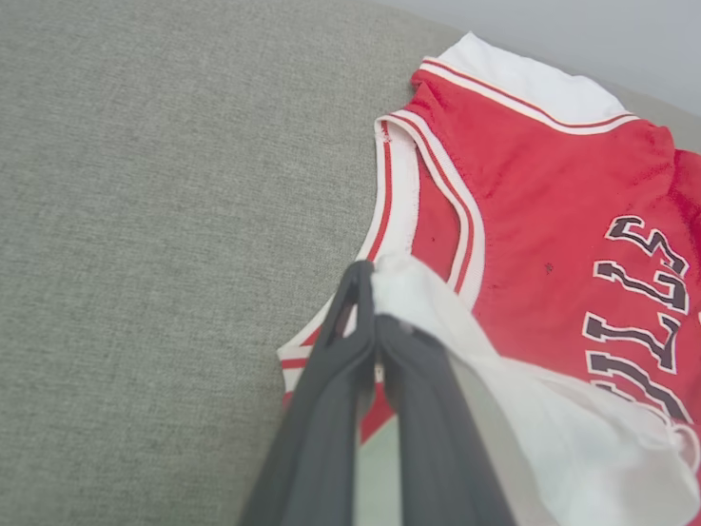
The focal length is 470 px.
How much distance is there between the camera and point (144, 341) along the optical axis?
188 mm

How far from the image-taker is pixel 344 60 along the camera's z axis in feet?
1.005

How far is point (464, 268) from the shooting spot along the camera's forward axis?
22.9cm

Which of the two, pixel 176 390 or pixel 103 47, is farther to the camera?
pixel 103 47

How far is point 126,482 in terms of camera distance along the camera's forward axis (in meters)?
0.167

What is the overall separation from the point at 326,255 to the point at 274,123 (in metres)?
0.086

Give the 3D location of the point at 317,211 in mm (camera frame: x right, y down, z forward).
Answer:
(-16, -26, 235)

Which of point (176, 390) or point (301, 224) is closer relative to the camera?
point (176, 390)

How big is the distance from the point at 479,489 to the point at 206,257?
0.173 metres

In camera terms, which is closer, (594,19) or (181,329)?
(181,329)

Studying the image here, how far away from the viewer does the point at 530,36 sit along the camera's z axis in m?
0.528

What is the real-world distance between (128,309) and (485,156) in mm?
201

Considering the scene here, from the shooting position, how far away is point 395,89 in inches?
11.84

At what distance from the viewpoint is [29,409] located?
171 millimetres

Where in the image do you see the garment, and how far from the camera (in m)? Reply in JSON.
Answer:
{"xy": [556, 216], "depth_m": 0.261}

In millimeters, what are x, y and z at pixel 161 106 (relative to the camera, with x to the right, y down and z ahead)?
(-97, -81, 247)

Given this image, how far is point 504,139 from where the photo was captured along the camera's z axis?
0.282 metres

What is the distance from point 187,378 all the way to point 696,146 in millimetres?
421

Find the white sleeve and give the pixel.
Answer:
[556,424]
